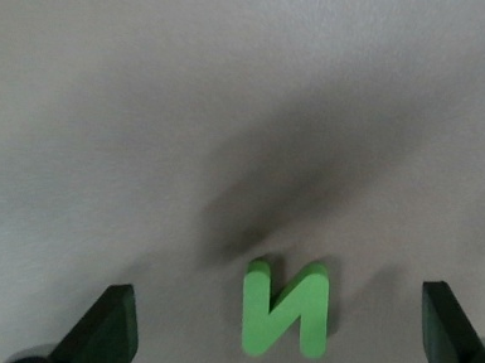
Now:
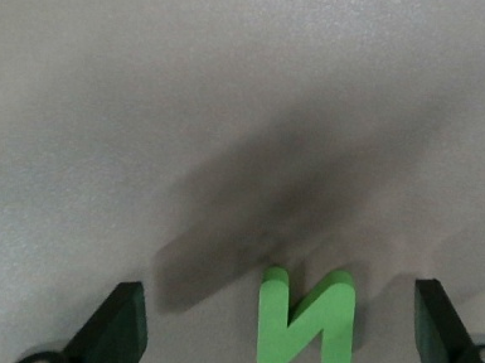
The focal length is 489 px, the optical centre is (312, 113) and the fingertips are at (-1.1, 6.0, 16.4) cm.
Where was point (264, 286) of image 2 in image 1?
[248, 277]
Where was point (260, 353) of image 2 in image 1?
[245, 338]
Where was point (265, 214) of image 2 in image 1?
[253, 212]
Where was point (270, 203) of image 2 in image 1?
[259, 201]
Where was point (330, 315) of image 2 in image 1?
[307, 303]
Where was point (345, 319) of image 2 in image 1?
[320, 307]
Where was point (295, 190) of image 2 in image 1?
[283, 190]
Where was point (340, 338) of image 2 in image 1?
[316, 323]
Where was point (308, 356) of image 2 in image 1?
[287, 339]
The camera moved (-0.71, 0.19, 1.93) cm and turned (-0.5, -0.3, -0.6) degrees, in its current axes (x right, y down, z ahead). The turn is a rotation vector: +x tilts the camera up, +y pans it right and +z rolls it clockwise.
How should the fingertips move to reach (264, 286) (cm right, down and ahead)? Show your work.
Match in image 1: (248, 277)
Lens distortion: small
Corrected for the turn = (248, 277) rotated by (0.5, 0.3, 0.6) degrees = (249, 271)
Shift in x = 249 − 264 = -15 px
Pixels from centre = 249 − 312 = -63 px
Depth = (focal length × move right − pixels from centre × move ahead) / shift = (489 × (-0.71) − (-63) × 1.93) / (-15) = (-347.19 − (-121.59)) / (-15) = -225.6 / (-15) = 15.0 cm
Right of the camera = (x − centre x) × depth / focal length = (264 − 312) × 15.0 / 489 = -1.5 cm
Down from the camera = (y − centre y) × depth / focal length = (286 − 113) × 15.0 / 489 = 5.3 cm
From the fingertips = (right, down, depth) − fingertips = (-1.5, 5.3, 15.0) − (-1.1, 6.0, 16.4) = (-0.4, -0.7, -1.4) cm
Would closing now pinch that exact spot? yes
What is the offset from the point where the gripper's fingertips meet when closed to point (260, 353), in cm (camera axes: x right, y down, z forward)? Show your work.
Match in image 1: (245, 338)
Lens distortion: small
Corrected for the turn = (245, 338) rotated by (0.5, 0.3, 0.6) degrees = (246, 332)
Shift in y = 332 − 353 = -21 px
Pixels from centre = 332 − 113 = 219 px
Depth = (focal length × move down − pixels from centre × move ahead) / shift = (489 × 0.19 − 219 × 1.93) / (-21) = (92.91 − 422.67) / (-21) = -329.76 / (-21) = 15.7 cm
Right of the camera = (x − centre x) × depth / focal length = (260 − 312) × 15.7 / 489 = -1.7 cm
Down from the camera = (y − centre y) × depth / focal length = (353 − 113) × 15.7 / 489 = 7.7 cm
From the fingertips = (right, down, depth) − fingertips = (-1.7, 7.7, 15.7) − (-1.1, 6.0, 16.4) = (-0.6, 1.7, -0.7) cm
Would closing now pinch that exact spot? maybe
